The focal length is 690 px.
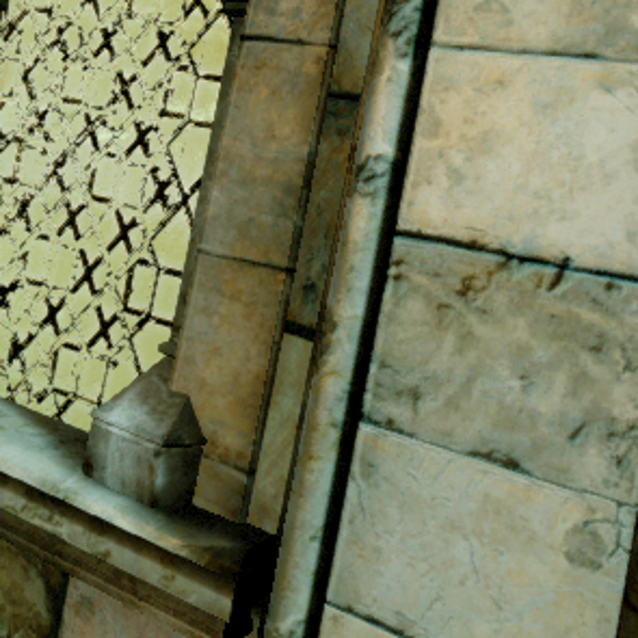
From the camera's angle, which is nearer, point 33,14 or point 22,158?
point 33,14

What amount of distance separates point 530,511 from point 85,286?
8660 millimetres

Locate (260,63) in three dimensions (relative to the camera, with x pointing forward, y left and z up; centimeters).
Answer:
(137, 11, 51)

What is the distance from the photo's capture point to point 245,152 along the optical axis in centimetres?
139

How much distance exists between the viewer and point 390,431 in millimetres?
1073

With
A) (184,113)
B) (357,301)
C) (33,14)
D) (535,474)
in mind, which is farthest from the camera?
(184,113)

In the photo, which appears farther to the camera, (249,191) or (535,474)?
(249,191)

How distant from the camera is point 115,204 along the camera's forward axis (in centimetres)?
1321

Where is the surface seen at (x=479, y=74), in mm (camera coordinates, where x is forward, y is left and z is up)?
(966, -238, 365)

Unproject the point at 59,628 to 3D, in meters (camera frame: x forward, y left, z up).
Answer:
(1.70, 0.51, -0.62)

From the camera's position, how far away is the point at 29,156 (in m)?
2.14

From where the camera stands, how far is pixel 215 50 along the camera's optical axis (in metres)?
14.0

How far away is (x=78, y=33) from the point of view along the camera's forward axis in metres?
10.6

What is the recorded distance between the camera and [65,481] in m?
1.53

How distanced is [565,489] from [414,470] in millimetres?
224

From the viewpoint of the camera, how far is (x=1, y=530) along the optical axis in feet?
5.48

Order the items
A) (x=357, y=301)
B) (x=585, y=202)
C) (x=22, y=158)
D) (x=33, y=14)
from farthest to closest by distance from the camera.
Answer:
(x=22, y=158), (x=33, y=14), (x=357, y=301), (x=585, y=202)

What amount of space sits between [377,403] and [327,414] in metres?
0.08

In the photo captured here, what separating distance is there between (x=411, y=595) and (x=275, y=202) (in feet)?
2.36

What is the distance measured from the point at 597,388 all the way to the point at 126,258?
8008mm

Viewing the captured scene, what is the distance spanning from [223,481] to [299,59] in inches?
32.2

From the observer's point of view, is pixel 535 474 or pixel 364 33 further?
pixel 364 33

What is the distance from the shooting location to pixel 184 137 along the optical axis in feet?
44.8
